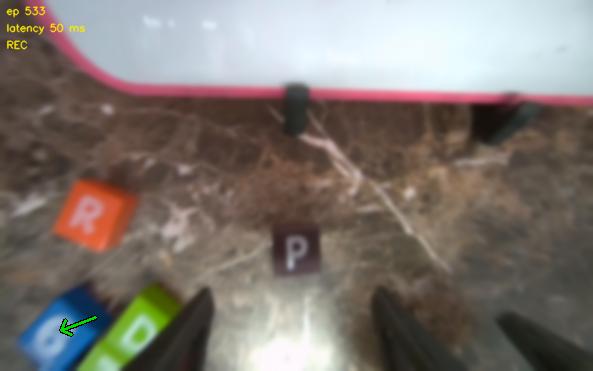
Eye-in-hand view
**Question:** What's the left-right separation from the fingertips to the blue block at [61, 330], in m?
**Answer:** Left: 0.128 m.

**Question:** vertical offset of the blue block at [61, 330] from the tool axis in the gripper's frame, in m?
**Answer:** Down: 0.034 m.

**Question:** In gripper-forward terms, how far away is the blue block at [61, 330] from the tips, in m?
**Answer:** 0.005 m.

